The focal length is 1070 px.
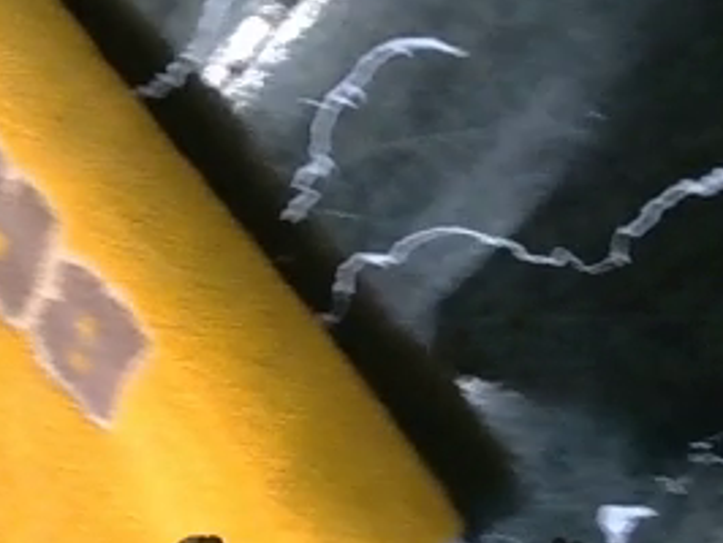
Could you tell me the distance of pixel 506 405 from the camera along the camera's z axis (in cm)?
16.5

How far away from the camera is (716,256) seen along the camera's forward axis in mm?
142

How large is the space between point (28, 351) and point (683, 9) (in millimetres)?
127

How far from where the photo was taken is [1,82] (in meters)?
0.173

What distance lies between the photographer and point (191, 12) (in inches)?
6.71

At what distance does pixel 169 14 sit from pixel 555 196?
67 mm

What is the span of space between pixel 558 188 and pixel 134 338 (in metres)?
0.071

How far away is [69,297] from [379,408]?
5.6cm

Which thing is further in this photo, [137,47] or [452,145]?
[137,47]

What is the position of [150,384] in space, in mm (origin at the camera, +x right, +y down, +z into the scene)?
(-34, 19, 173)

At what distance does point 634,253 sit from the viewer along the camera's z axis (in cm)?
14.8

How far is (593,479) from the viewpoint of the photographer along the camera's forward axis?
6.35 inches

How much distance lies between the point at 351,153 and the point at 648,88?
0.150 ft

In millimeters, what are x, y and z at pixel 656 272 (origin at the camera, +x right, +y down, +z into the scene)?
(41, 0, 147)

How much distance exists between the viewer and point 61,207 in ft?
0.569

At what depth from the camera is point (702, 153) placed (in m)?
0.140

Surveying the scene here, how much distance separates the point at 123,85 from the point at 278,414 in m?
0.059

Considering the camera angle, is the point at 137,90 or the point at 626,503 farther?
the point at 137,90

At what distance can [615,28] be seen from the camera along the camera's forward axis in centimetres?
14.1

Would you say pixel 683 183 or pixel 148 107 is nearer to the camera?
pixel 683 183

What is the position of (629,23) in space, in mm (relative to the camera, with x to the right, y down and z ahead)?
(34, -31, 139)
